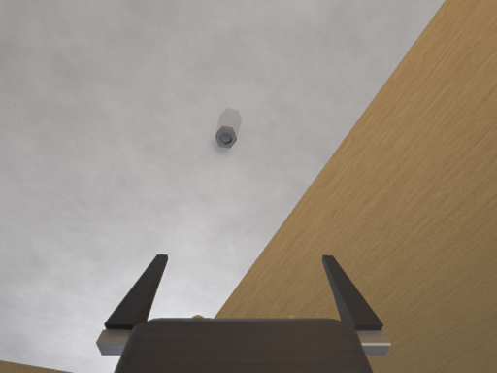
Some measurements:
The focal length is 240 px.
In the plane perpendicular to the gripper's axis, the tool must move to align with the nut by 0.03 metres to the left and 0.00 metres up.
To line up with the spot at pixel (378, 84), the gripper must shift right.
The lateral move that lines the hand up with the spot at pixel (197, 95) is 0.06 metres to the left.
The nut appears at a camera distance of 0.33 metres.
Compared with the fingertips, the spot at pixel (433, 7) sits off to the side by 0.22 metres to the right.
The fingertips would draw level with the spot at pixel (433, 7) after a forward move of 0.24 metres.
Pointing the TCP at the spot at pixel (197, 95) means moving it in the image up.
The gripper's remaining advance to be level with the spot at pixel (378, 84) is 0.24 metres.
